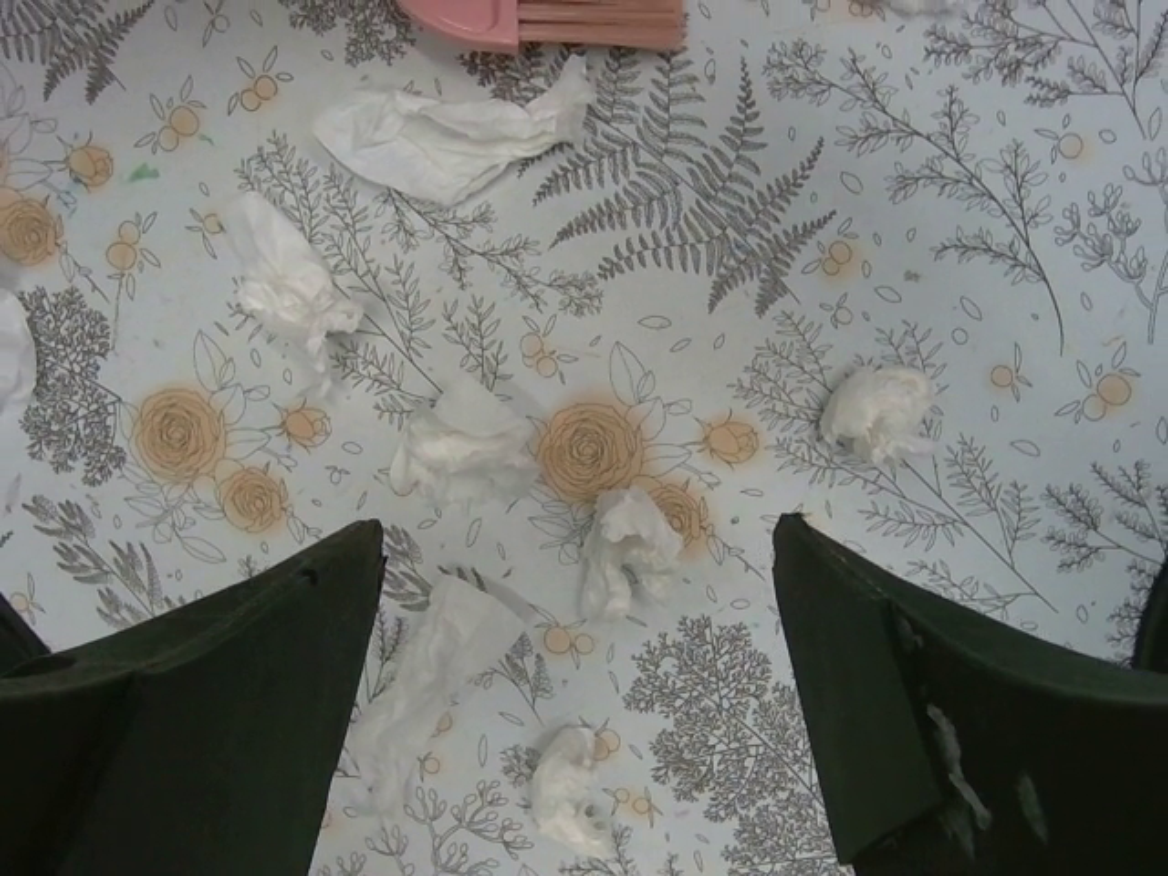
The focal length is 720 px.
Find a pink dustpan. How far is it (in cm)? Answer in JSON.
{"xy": [493, 26], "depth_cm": 25.8}
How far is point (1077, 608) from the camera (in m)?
0.277
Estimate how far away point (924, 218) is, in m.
0.273
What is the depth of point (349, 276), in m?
0.289
